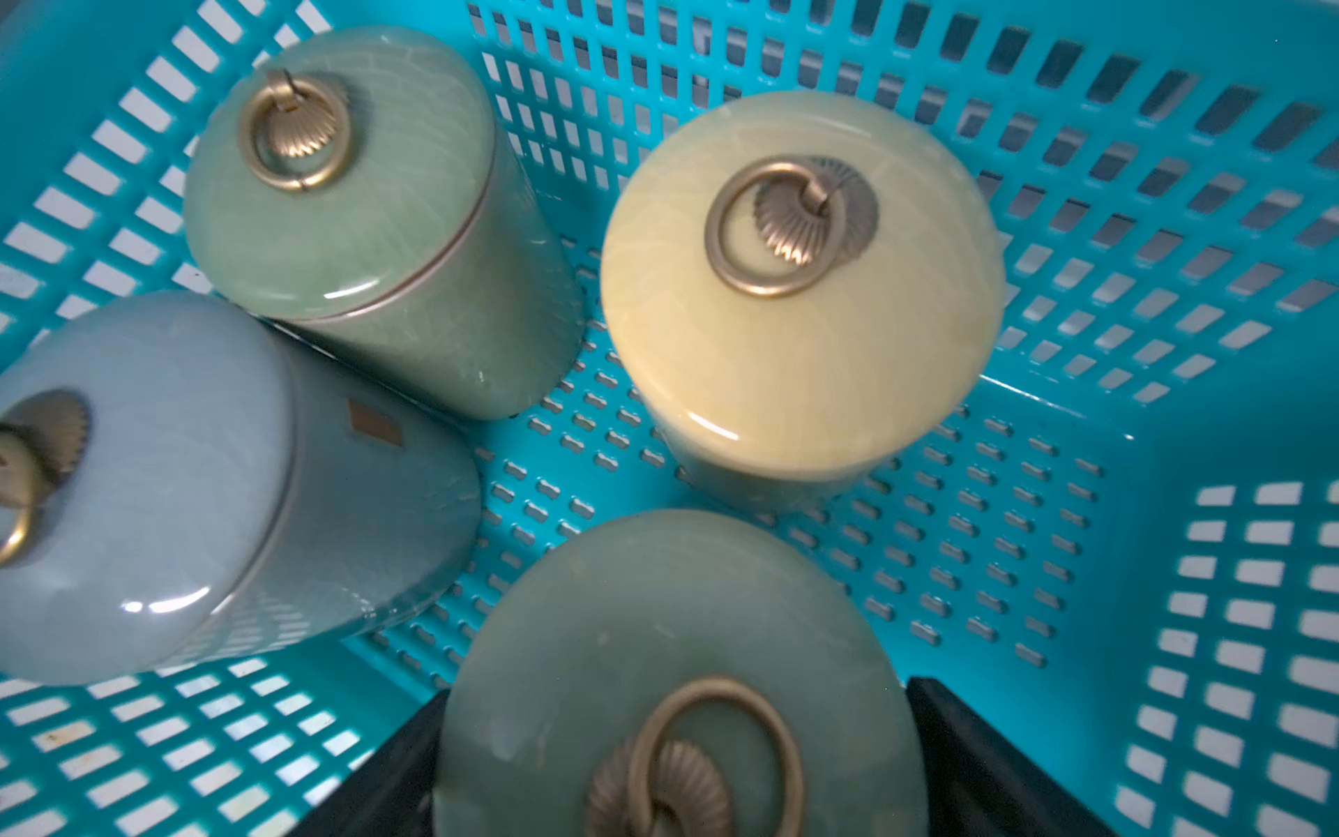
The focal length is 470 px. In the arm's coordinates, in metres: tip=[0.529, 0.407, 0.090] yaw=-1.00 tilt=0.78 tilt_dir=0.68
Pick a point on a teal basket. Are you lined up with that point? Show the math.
Teal basket: at (1085, 559)
Going straight down, the gripper lands at: (677, 699)
Offset right in the image: about 0.131 m
Offset up in the image: about 0.030 m
Image right, in the arm's axes = (cos(yaw), sin(yaw)) = (cos(-1.00), sin(-1.00)) = (0.540, -0.841)
Image up, in the arm's axes = (-sin(yaw), cos(yaw)) = (0.841, 0.540)
Move = offset right * image right + offset up * image up = 0.131 * (0.540, -0.841) + 0.030 * (0.841, 0.540) = (0.096, -0.094) m
Target = tip + move = (0.529, 0.407) + (0.096, -0.094) = (0.625, 0.313) m
Distance to move = sqrt(0.096^2 + (-0.094)^2) = 0.134 m
Lined up (within 0.02 m)? 0.134 >= 0.02, so no
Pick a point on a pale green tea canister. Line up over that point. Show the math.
Pale green tea canister: at (369, 228)
Going straight down, the gripper lands at: (677, 699)
Offset right in the image: about -0.067 m
Offset up in the image: about 0.090 m
Image right, in the arm's axes = (cos(yaw), sin(yaw)) = (cos(-1.00), sin(-1.00)) = (0.540, -0.841)
Image up, in the arm's axes = (-sin(yaw), cos(yaw)) = (0.841, 0.540)
Move = offset right * image right + offset up * image up = -0.067 * (0.540, -0.841) + 0.090 * (0.841, 0.540) = (0.040, 0.105) m
Target = tip + move = (0.529, 0.407) + (0.040, 0.105) = (0.569, 0.512) m
Distance to move = sqrt(0.040^2 + 0.105^2) = 0.112 m
Lined up before moving (within 0.02 m)? 0.112 >= 0.02, so no
